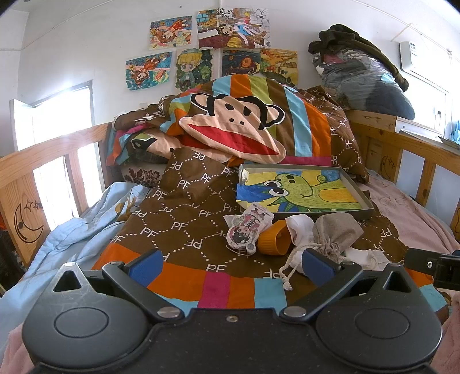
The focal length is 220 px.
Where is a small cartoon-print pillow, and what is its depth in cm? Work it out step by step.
Location: (249, 229)
Edges: (231, 247), (258, 203)
Size in the image = √((258 − 231)² + (247 − 203)²) = 52 px
Physical size ≈ 10.2 cm
Depth = focal length × physical size ÷ size in the image = 220 × 10.2 ÷ 52 = 43.2 cm
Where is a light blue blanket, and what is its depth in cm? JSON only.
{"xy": [81, 229], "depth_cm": 42.3}
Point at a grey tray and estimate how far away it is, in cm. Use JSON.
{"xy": [364, 197], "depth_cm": 53.3}
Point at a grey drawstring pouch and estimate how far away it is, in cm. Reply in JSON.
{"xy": [336, 234], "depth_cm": 34.7}
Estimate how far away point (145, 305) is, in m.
0.060
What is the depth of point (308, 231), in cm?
40.4
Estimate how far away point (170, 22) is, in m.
1.294
